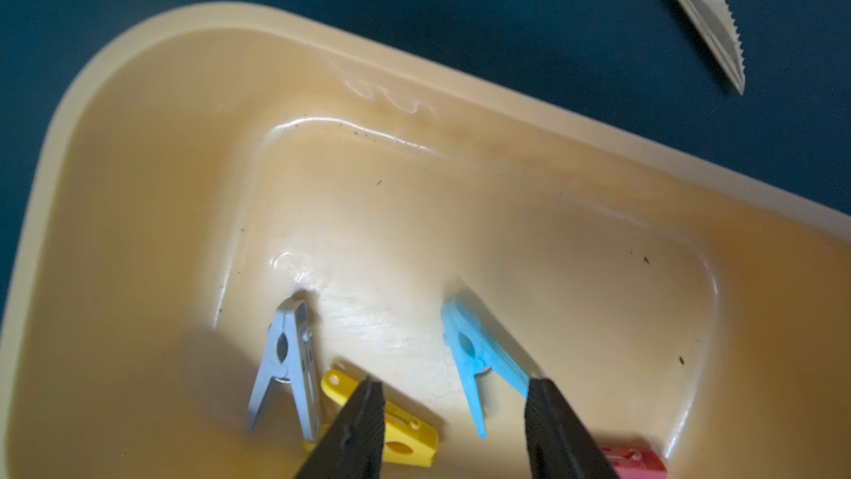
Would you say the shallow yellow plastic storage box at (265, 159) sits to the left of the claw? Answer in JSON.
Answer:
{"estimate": true}
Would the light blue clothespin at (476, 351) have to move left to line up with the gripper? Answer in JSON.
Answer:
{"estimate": true}
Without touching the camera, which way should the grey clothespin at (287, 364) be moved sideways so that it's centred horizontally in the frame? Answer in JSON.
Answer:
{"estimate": "right"}
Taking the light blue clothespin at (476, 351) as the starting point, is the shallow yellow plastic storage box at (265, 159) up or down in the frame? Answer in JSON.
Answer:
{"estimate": "up"}
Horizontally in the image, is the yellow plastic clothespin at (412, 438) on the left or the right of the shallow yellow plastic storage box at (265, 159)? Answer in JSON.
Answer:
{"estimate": "right"}
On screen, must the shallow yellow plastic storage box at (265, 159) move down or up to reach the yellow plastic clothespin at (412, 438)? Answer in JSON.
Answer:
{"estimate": "down"}
